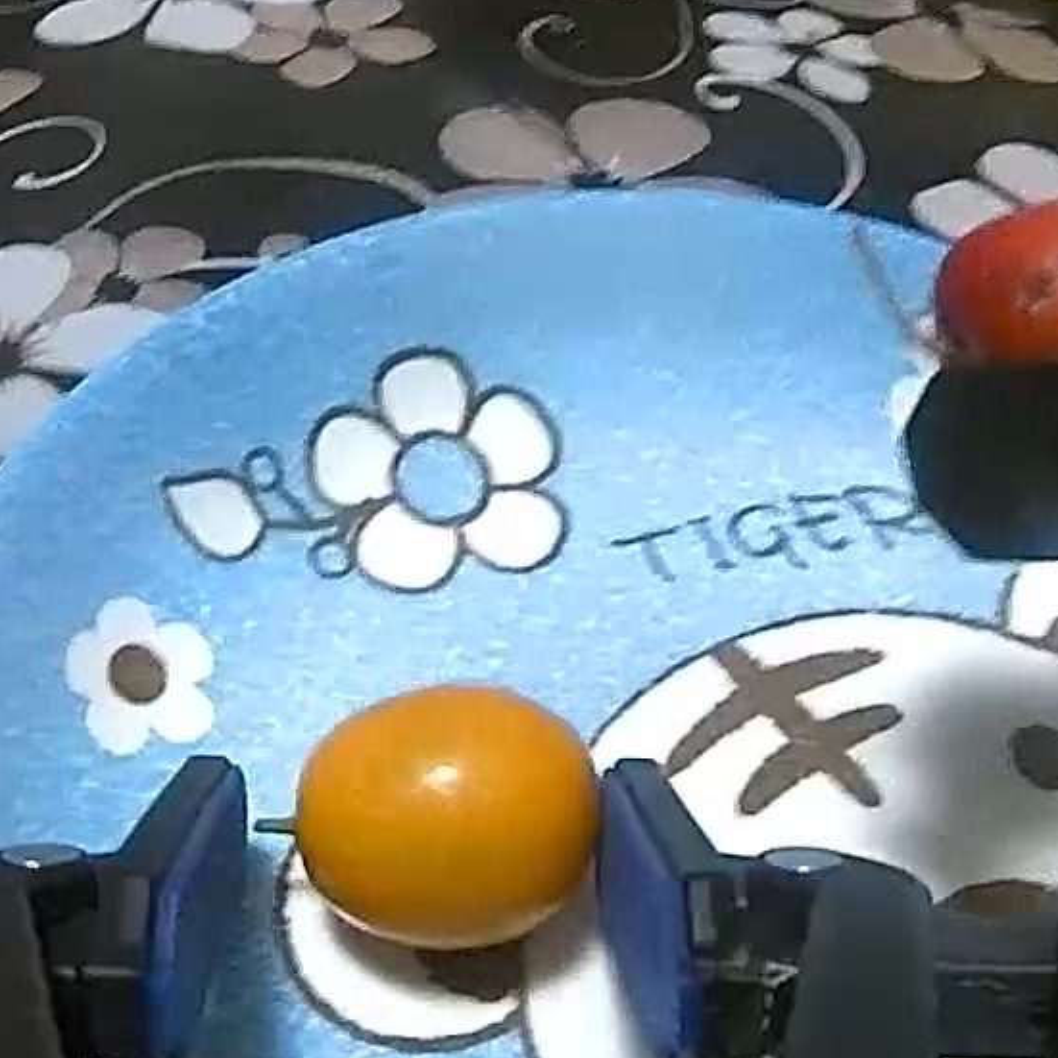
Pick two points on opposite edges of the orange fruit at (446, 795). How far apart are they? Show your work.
Actual span ~ 2.9 cm
Endpoints: (446, 684), (446, 953)
Span in the image = 953 - 684 = 269 px
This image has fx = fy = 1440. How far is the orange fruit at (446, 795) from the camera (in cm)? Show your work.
Depth = focal length * actual span / span in the image = 1440 * 2.9 / 269 = 15.5 cm
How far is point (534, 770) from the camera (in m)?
0.15
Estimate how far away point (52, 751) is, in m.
0.17
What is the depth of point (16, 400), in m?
0.24
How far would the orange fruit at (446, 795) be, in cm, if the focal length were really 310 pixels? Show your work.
Depth = focal length * actual span / span in the image = 310 * 2.9 / 269 = 3.3 cm
